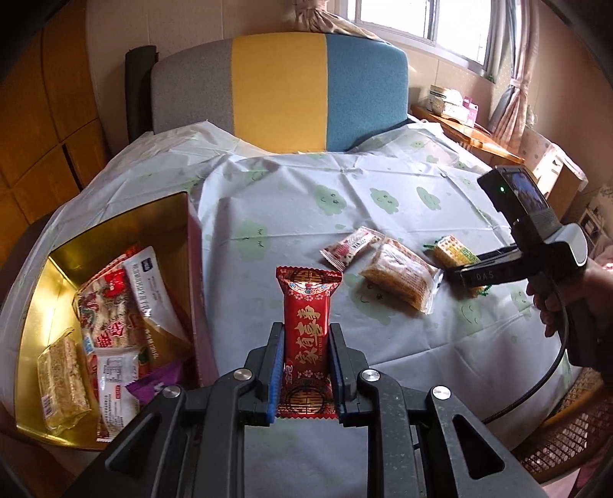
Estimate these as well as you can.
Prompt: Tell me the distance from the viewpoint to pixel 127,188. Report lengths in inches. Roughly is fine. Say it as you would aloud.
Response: fifteen inches

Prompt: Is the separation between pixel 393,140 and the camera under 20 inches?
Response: no

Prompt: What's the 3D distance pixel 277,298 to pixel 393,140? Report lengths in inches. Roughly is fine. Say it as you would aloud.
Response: thirty-five inches

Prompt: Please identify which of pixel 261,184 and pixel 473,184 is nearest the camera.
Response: pixel 261,184

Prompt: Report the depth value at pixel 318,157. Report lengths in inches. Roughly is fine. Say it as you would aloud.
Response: seventeen inches

